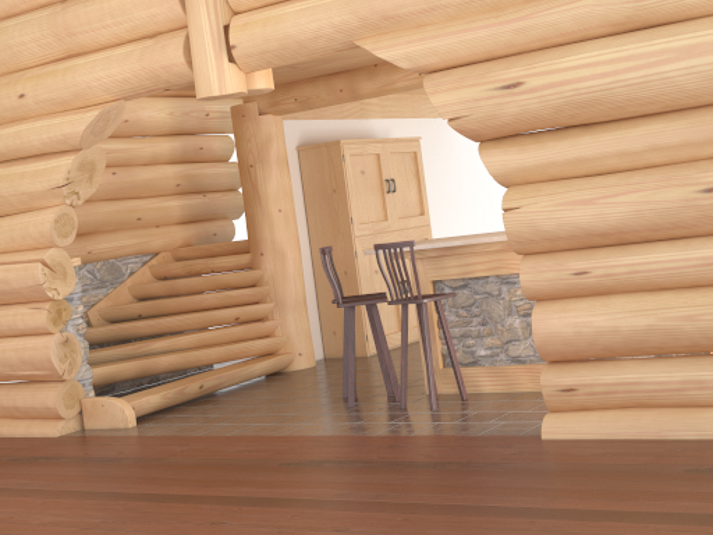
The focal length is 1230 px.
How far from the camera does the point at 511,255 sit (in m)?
9.98

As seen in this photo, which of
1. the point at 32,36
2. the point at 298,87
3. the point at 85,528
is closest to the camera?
the point at 85,528

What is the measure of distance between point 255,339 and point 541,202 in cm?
573

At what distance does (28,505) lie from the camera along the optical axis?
7.78 metres

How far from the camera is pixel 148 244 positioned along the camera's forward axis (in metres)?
13.5

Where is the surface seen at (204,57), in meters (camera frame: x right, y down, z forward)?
(-1.14, -1.57, 9.17)

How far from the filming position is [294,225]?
1339cm

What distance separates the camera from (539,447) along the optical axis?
7.81 meters

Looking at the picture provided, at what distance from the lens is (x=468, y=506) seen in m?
6.53

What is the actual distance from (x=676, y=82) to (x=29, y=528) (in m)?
4.60

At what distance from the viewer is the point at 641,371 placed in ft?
25.5

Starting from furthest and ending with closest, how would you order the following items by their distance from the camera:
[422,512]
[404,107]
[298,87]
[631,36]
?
[404,107] > [298,87] > [631,36] > [422,512]

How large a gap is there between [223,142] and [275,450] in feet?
22.0

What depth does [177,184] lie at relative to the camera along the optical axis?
549 inches

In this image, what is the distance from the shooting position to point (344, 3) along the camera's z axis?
859cm

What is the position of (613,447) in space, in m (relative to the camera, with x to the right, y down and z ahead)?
(1.52, 1.07, 7.57)

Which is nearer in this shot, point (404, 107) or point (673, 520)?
point (673, 520)

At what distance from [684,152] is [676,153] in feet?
0.16

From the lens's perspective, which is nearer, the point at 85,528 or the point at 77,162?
the point at 85,528

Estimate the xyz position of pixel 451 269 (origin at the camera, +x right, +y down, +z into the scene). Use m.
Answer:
(0.77, 0.01, 10.27)

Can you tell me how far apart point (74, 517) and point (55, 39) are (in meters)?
4.51

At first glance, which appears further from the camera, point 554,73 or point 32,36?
point 32,36

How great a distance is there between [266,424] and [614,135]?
3737 mm
